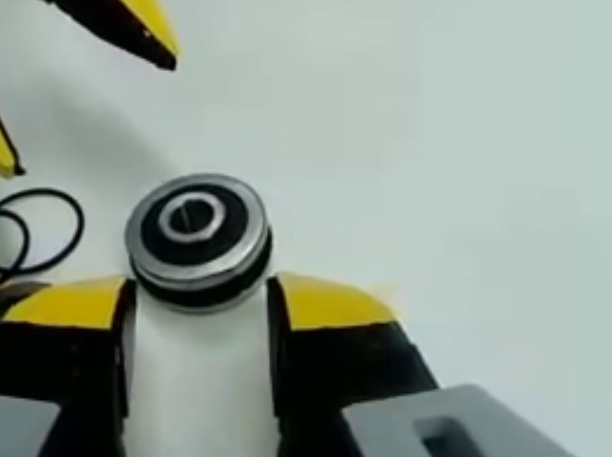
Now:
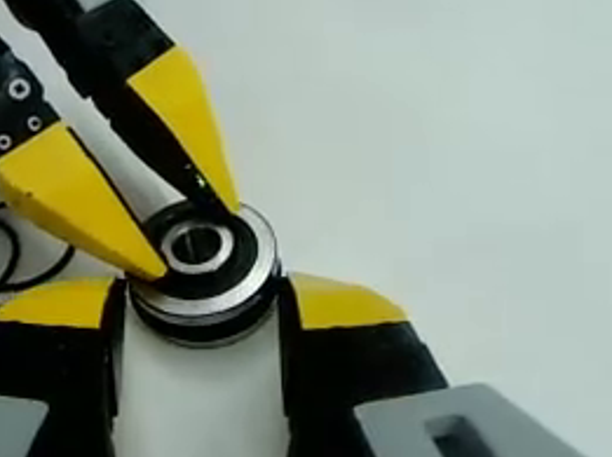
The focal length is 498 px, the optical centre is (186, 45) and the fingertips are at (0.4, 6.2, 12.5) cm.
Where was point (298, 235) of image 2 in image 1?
[290, 234]
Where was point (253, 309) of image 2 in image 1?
[244, 275]
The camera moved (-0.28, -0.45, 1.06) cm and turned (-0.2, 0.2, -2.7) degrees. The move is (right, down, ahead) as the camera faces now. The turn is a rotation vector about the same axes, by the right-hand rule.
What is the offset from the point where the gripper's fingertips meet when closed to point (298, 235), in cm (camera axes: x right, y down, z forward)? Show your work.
In image 1: (290, 234)
Lens distortion: too large to triangulate
Estimated depth ≈ 14.7 cm
Right of the camera ≈ 3.6 cm
Down from the camera ≈ 6.0 cm
From the fingertips = (right, down, depth) - fingertips = (3.6, 6.0, 14.7) - (0.4, 6.2, 12.5) = (3.2, -0.2, 2.2) cm
Would closing now pinch that exact spot? no
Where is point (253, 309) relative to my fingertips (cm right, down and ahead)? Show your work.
In image 1: (244, 275)
Lens distortion: too large to triangulate
Estimated depth ≈ 11.6 cm
Right of the camera ≈ 1.7 cm
Down from the camera ≈ 6.9 cm
From the fingertips = (right, down, depth) - fingertips = (1.7, 6.9, 11.6) - (0.4, 6.2, 12.5) = (1.3, 0.7, -0.9) cm
Would closing now pinch that exact spot? yes
